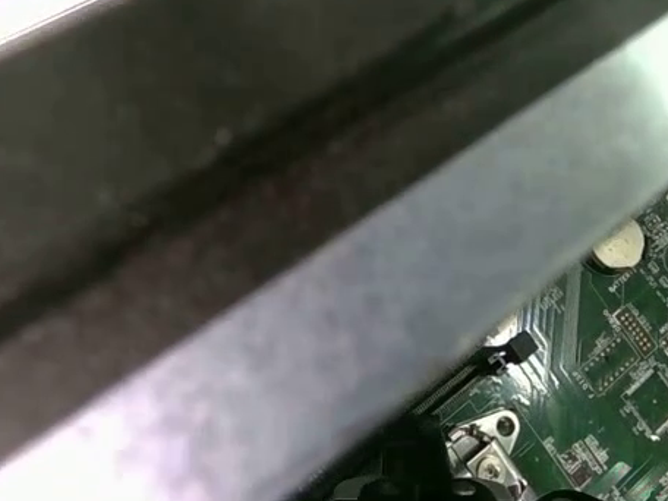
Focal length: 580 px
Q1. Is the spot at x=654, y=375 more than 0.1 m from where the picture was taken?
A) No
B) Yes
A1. B

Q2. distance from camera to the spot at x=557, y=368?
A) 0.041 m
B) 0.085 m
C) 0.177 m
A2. C

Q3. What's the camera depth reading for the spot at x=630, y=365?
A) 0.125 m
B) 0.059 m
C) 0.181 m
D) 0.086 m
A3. C

